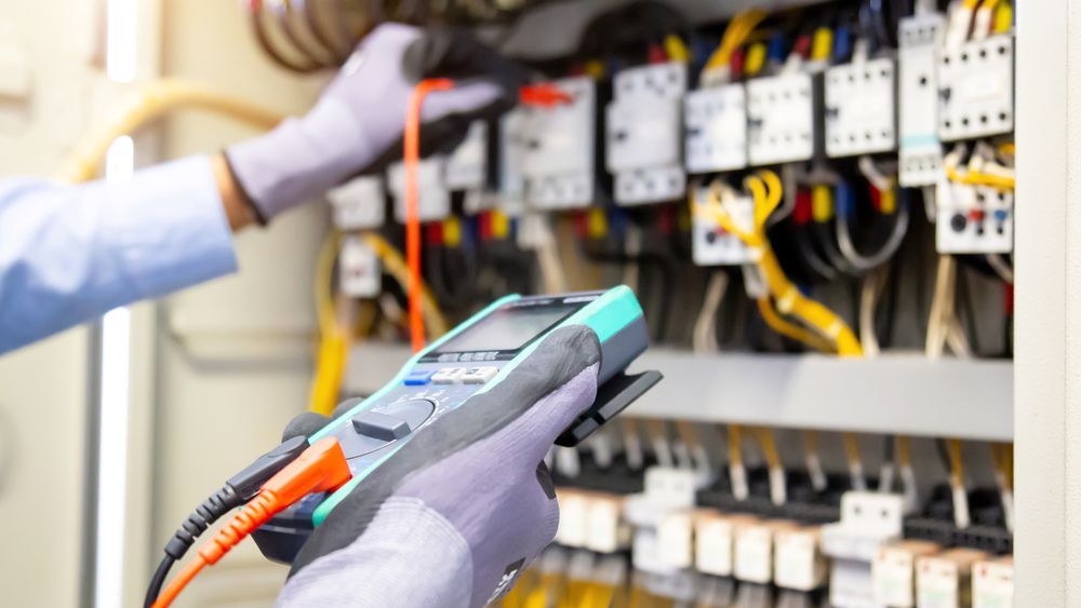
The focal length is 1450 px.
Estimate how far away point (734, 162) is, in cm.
91.0
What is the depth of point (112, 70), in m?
1.06
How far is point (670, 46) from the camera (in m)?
0.99
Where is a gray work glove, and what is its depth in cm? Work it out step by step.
Location: (373, 115)
Edges: (239, 184), (494, 52)
Apparent size = sqrt((494 - 239)^2 + (184 - 52)^2) = 287 px
Actual size ≈ 18.2 cm
Distance from the camera = focal length * actual size / apparent size = 1450 * 18.2 / 287 = 92.0 cm
